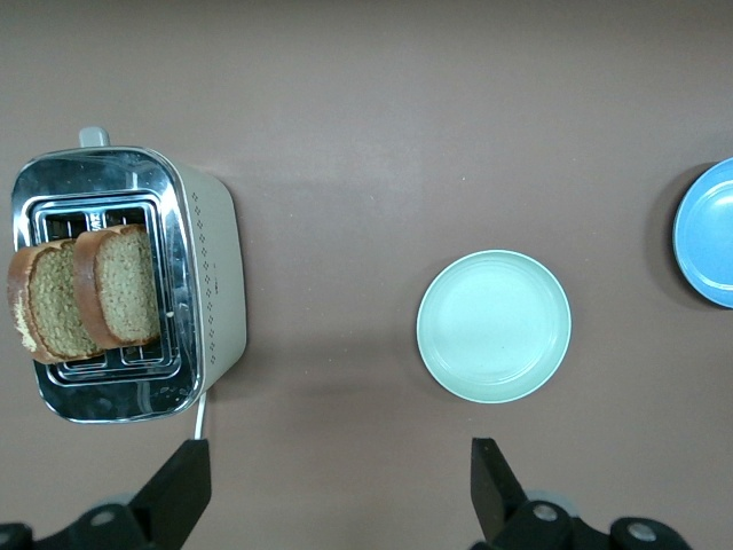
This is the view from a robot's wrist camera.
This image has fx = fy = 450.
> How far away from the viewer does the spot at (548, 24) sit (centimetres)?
55.5 cm.
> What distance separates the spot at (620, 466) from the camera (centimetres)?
60.7 cm.
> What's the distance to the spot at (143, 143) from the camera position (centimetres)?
55.7 cm.
